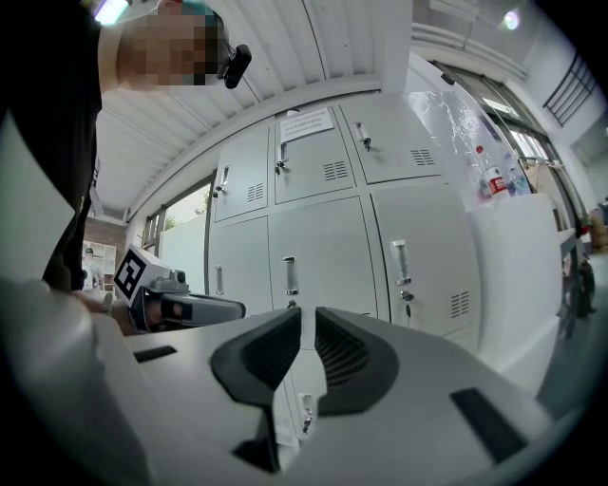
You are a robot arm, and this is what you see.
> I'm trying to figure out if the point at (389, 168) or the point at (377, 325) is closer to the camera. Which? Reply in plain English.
The point at (377, 325) is the nearer one.
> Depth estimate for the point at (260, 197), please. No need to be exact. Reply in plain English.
Somewhere near 19 inches.
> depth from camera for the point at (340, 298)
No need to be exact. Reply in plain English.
14 inches from the camera.
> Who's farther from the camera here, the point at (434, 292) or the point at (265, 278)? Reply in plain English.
That would be the point at (265, 278).
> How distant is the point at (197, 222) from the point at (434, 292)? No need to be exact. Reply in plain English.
The distance is about 94 inches.
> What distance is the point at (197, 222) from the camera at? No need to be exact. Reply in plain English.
Close to 68 inches.
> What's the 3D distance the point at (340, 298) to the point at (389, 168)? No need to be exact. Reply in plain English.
My estimate is 16 inches.
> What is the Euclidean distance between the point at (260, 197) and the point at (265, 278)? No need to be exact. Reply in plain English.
About 11 inches, straight-line.
